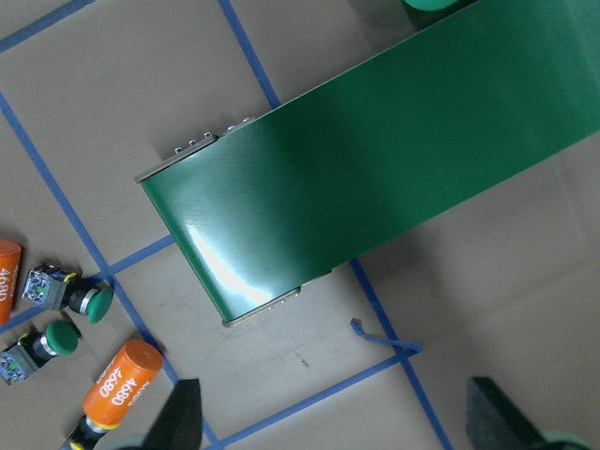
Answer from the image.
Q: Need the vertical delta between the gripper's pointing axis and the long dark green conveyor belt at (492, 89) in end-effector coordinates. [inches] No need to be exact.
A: up: 6 inches
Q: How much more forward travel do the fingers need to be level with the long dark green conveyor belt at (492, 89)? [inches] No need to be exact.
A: 9 inches
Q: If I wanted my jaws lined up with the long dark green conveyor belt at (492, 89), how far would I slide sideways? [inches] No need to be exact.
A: right: 6 inches
